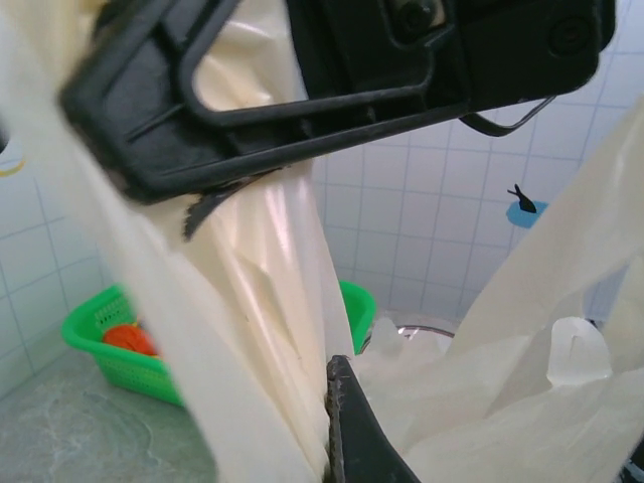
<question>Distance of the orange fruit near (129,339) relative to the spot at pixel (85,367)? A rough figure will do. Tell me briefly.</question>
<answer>That's roughly 11 centimeters.</answer>
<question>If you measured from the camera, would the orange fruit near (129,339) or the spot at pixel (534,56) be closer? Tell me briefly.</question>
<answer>I'd say the spot at pixel (534,56).</answer>
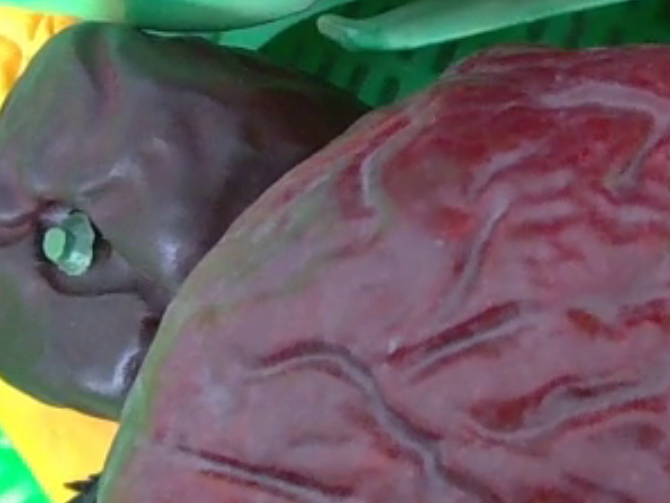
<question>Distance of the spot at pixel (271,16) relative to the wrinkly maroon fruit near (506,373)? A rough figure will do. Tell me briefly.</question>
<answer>That's roughly 6 centimeters.</answer>
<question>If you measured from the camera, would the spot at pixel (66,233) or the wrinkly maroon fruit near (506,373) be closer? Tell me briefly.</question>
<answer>I'd say the wrinkly maroon fruit near (506,373).</answer>
